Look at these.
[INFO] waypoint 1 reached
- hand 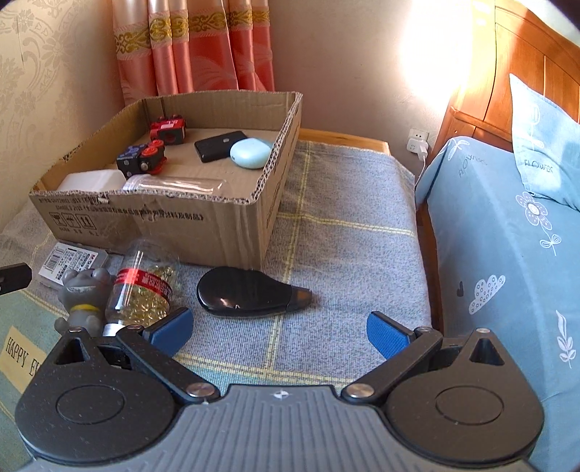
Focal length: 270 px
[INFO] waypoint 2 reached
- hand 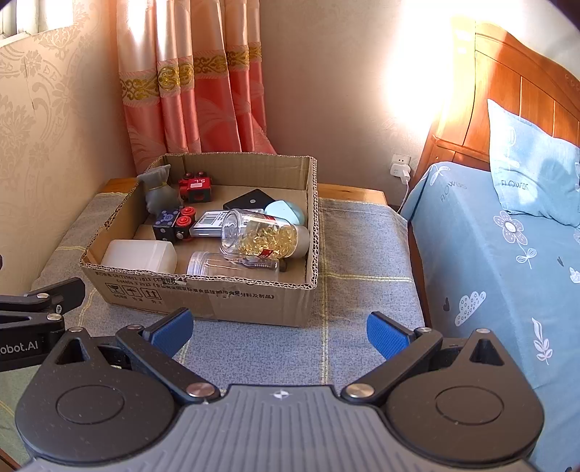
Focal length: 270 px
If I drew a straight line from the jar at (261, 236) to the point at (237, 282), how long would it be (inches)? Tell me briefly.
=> I'd say 2.9 inches.
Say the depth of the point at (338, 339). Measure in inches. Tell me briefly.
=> Maybe 10.9 inches.
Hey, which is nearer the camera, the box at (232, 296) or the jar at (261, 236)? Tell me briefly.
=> Going with the box.
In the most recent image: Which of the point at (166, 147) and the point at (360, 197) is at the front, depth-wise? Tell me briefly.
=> The point at (360, 197) is closer to the camera.
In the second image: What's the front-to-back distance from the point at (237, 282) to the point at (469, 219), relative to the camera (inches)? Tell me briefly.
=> Around 15.7 inches deeper.
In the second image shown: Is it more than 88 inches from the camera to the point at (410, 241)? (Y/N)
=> N
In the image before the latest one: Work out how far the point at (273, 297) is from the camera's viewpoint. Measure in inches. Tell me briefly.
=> 7.7 inches or so.
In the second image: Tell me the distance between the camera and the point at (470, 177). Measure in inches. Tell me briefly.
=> Close to 30.4 inches.
